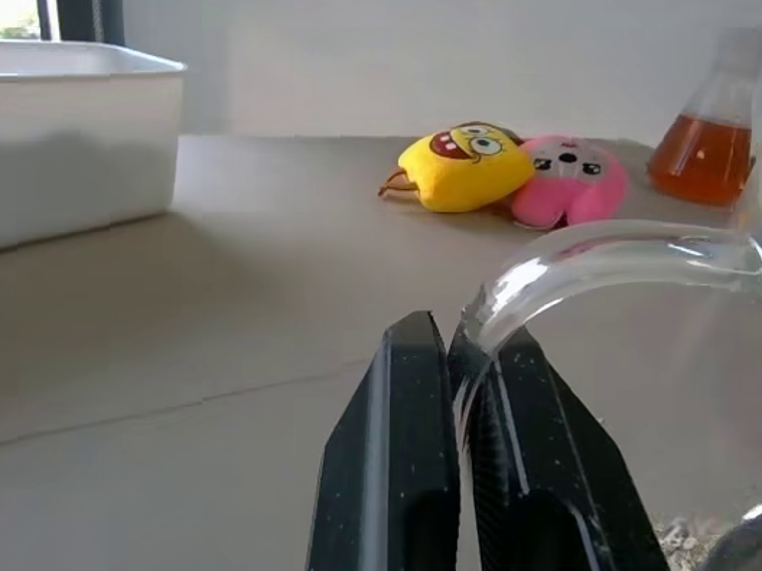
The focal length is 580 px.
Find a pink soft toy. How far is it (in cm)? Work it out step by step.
Location: (577, 186)
Edge pixels: (531, 179), (622, 196)
Size in pixels = √((622 − 531)² + (196 − 179)²) = 93 px
Physical size ≈ 7.0 cm
Depth = focal length × physical size / size in pixels = 580 × 7.0 / 93 = 43.7 cm
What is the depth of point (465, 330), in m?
0.083
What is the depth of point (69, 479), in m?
0.170
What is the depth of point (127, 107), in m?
0.300
